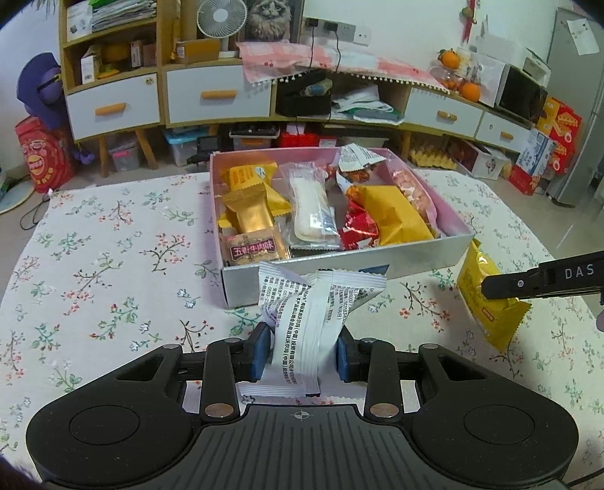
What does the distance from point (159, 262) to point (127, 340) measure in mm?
86

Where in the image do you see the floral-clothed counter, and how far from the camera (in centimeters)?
(113, 264), 23.6 centimeters

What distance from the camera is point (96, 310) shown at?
0.652 feet

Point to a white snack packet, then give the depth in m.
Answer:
(302, 320), 0.128 m

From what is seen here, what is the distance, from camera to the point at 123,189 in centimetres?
31.9

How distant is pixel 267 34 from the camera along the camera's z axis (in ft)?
2.789

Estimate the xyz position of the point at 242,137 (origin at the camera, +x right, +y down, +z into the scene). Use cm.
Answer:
(-21.8, -44.2, 93.2)

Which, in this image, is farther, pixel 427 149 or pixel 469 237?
pixel 427 149

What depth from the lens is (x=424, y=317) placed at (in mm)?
229

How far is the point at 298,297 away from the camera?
0.439 ft

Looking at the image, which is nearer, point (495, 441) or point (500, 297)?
point (495, 441)

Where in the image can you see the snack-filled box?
(341, 264)

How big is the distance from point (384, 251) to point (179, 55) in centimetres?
93.2

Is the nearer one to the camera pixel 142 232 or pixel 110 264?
pixel 110 264

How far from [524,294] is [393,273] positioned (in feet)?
0.426

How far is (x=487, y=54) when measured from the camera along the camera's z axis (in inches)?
35.64

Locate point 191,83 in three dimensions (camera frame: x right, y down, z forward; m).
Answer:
(-0.364, -0.574, 0.735)

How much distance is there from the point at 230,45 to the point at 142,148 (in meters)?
0.520

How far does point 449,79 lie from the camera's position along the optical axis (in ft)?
3.411

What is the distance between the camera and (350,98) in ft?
3.113
